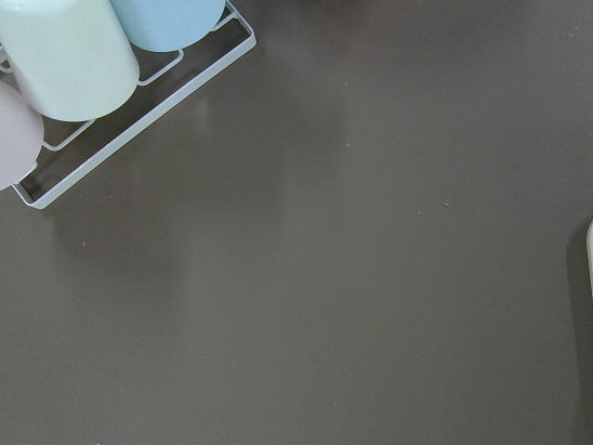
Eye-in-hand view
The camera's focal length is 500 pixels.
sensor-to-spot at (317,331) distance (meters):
0.379
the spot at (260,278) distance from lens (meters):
0.389
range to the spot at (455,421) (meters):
0.360
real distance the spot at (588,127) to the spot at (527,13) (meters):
0.107
